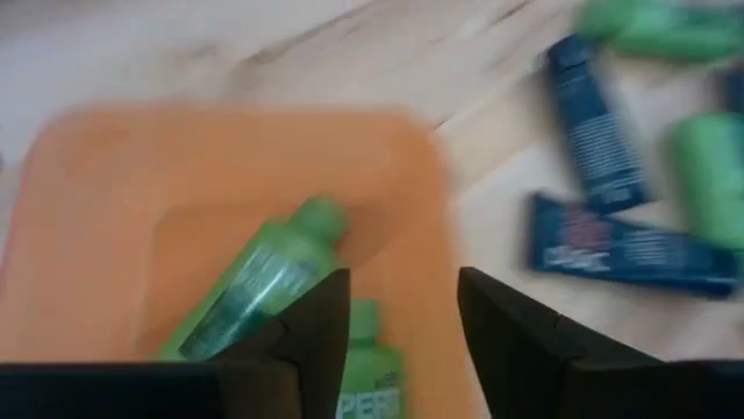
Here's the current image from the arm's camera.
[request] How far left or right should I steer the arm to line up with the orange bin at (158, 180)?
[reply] For the orange bin at (158, 180): 4.5 inches left.
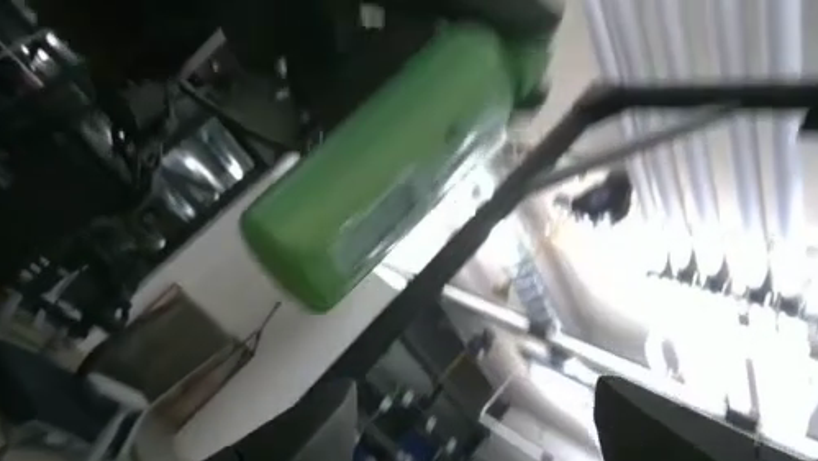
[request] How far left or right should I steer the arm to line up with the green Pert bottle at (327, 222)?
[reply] For the green Pert bottle at (327, 222): 1.3 inches left.
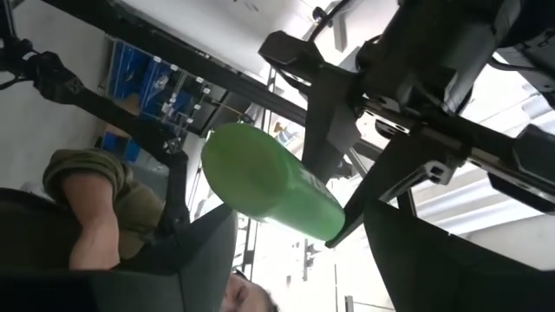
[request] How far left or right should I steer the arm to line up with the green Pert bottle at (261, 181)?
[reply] For the green Pert bottle at (261, 181): 0.6 inches left.
